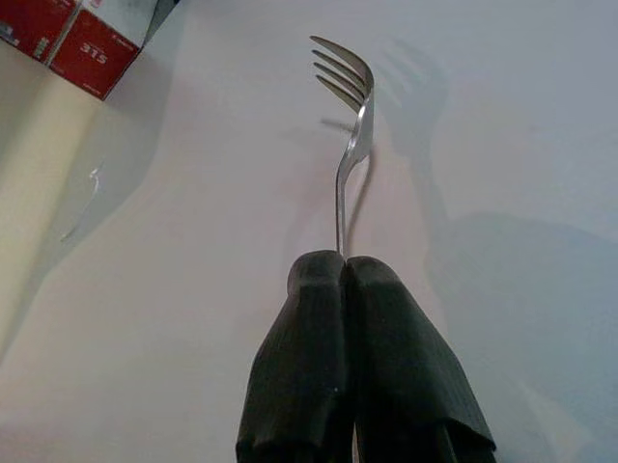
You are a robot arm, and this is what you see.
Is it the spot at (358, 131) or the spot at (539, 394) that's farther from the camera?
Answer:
the spot at (358, 131)
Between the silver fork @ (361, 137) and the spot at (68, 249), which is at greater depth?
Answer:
the spot at (68, 249)
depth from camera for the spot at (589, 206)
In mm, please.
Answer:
approx. 93 mm
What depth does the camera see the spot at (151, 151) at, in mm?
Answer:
approx. 345 mm
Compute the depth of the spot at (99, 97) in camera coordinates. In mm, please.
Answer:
approx. 718 mm
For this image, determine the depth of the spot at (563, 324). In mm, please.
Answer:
approx. 86 mm
